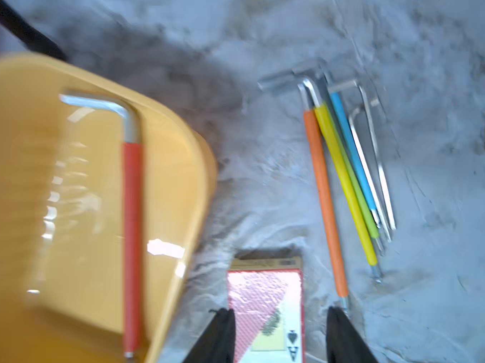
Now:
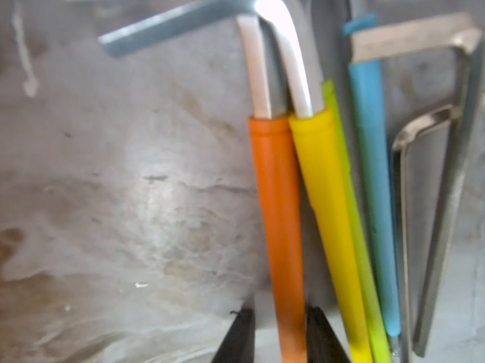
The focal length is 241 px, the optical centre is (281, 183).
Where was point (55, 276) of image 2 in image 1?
[234, 178]
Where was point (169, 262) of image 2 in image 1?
[274, 172]
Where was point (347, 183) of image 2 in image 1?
[334, 129]
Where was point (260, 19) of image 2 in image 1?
[305, 87]
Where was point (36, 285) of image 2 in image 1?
[227, 183]
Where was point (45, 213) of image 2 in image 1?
[238, 152]
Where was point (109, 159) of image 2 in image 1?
[260, 131]
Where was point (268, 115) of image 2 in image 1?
[307, 111]
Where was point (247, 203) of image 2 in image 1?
[302, 145]
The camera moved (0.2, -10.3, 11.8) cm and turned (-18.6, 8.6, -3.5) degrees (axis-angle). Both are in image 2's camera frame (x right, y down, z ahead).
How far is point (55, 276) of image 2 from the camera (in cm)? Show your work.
Match in image 1: (234, 178)
Lens distortion: small, but non-square pixels can throw off triangulation
Depth by eye ~ 7.8 cm
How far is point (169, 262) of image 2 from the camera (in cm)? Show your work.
Match in image 1: (274, 172)
Lens distortion: small, but non-square pixels can throw off triangulation
Depth by eye ~ 8.0 cm
